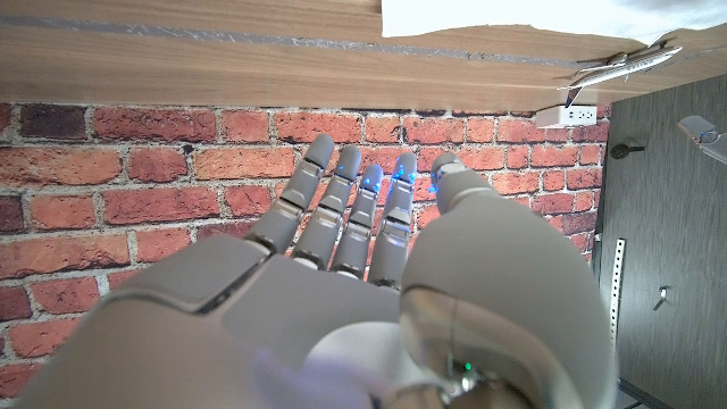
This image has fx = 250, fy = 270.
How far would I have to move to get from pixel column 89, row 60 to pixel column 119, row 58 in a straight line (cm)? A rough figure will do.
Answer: Approx. 4 cm
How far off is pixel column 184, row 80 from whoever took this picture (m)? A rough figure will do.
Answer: Approx. 0.37 m
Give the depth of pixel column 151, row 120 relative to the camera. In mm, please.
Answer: Approx. 466 mm
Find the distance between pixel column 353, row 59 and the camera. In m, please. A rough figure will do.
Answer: Approx. 0.34 m
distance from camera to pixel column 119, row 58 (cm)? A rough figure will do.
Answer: Approx. 30 cm
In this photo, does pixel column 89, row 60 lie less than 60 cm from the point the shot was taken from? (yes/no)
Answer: Yes
